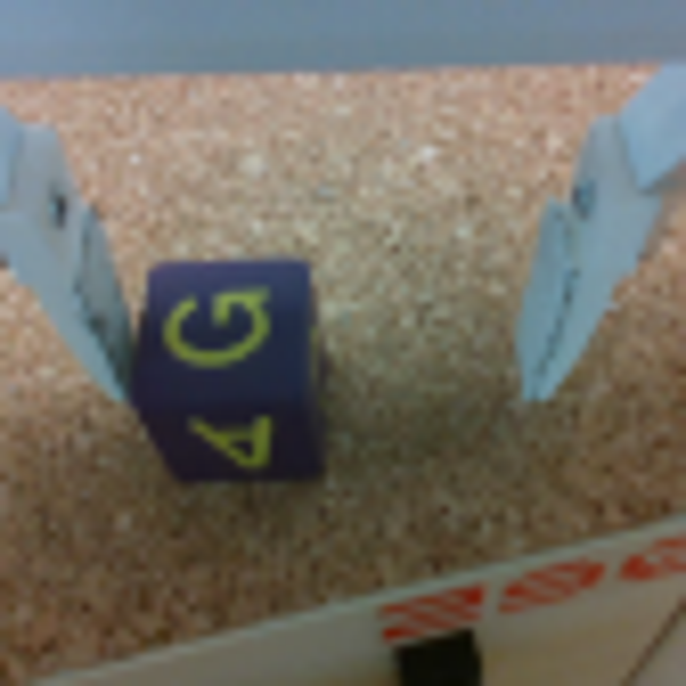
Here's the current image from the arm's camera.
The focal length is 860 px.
Can you see whether the point at (387, 281) or the purple block at (240, 371) is farther from the camera?
A: the point at (387, 281)
B: the purple block at (240, 371)

A

Give the depth of the point at (175, 575) relative to the camera.
A: 58.9 inches
B: 14.6 inches
C: 7.3 inches
D: 29.3 inches

C

What's the depth to the point at (338, 330)?
A: 13.4 inches
B: 8.4 inches

B

How far is the point at (526, 665) from me, looking through this camera?
A: 39.0 inches
B: 19.9 inches
C: 76.6 inches
D: 10.1 inches

D

Tell me the distance from the viewpoint to the point at (208, 330).
A: 6.4 inches
B: 11.2 inches
C: 2.1 inches
D: 3.6 inches

A

